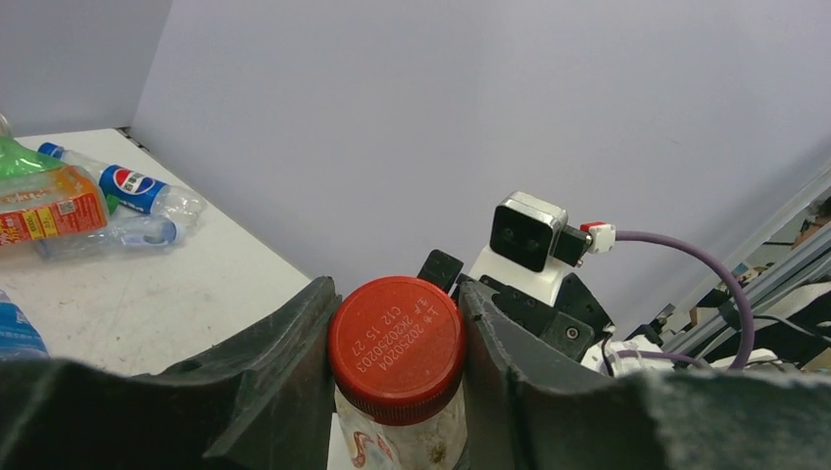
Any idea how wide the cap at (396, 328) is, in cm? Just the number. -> 3.6
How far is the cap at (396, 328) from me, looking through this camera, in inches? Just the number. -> 4.5
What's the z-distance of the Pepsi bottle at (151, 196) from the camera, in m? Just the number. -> 0.635
